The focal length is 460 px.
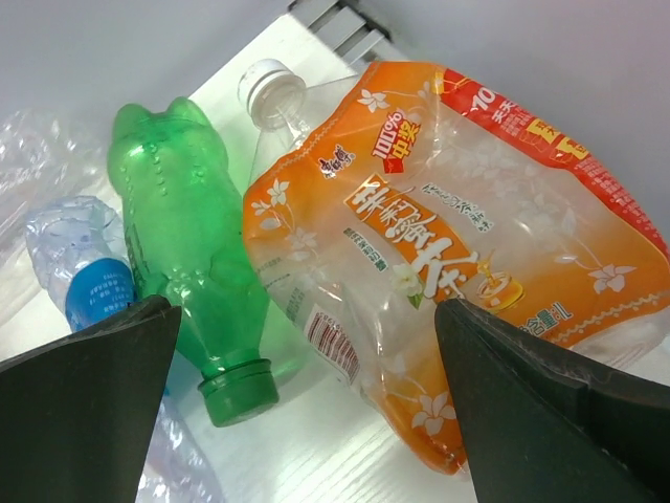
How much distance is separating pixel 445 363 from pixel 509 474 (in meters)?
0.044

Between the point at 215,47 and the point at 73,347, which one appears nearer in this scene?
the point at 73,347

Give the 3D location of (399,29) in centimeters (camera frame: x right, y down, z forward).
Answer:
(4.0, -13.7, 28.3)

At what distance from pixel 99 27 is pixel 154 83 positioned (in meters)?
0.047

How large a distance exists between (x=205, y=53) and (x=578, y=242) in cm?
25.1

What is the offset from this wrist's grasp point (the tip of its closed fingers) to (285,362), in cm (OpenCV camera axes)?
(-1.5, 3.6, 7.2)

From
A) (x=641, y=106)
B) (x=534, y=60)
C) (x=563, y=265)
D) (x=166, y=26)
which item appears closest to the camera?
(x=563, y=265)

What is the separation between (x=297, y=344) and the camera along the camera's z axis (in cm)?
22.2

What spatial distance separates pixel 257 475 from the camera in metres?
0.211

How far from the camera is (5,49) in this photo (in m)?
0.219

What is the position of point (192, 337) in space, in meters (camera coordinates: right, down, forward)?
(-0.055, 0.033, 0.172)

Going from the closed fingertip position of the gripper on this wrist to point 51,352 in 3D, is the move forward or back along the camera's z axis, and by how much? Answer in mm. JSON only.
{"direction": "back", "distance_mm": 62}

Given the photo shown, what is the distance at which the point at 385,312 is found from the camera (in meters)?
0.141

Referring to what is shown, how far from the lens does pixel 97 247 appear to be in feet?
0.653

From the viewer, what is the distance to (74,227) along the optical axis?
205 millimetres

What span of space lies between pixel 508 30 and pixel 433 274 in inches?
5.78

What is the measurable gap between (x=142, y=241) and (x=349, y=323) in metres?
0.096

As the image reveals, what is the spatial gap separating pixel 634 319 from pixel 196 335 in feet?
0.478

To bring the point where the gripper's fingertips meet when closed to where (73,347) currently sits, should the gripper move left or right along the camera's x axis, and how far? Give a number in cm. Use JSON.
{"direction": "left", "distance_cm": 4.4}

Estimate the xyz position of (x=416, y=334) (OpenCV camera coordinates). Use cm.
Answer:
(2.4, 2.5, 13.9)

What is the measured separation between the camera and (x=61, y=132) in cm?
26.1

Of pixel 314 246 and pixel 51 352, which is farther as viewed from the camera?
pixel 314 246

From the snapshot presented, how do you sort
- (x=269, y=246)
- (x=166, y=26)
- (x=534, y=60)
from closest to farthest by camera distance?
(x=269, y=246), (x=534, y=60), (x=166, y=26)

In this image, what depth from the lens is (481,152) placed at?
0.157 meters

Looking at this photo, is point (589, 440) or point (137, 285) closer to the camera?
point (589, 440)

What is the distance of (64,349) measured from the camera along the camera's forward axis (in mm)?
89

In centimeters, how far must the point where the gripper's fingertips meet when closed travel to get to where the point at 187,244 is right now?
6.2
